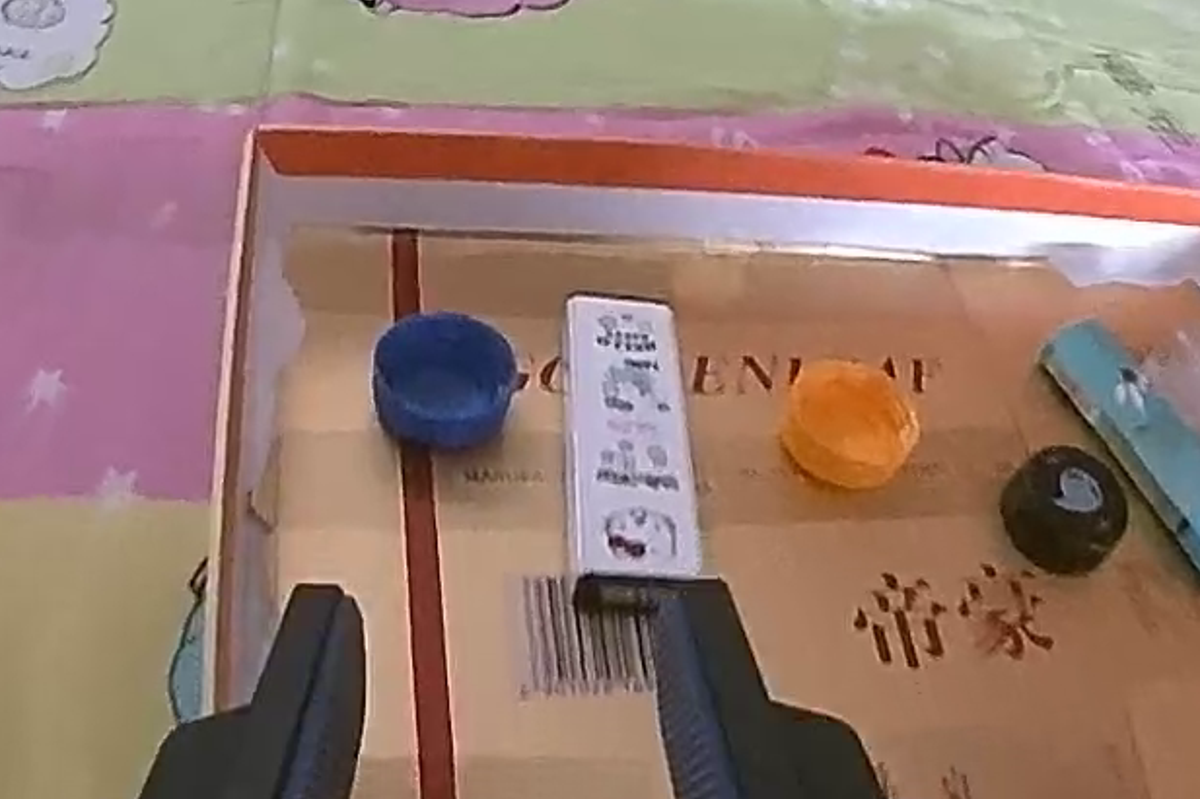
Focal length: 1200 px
[request] Moving from the orange cap near (x=848, y=428) to the blue cap near (x=438, y=376), does the horizontal pixel coordinate increase?
[reply] no
[request] From the point of view of a person staring straight into this camera, is the orange cap near (x=848, y=428) toward their left or right?
[reply] left
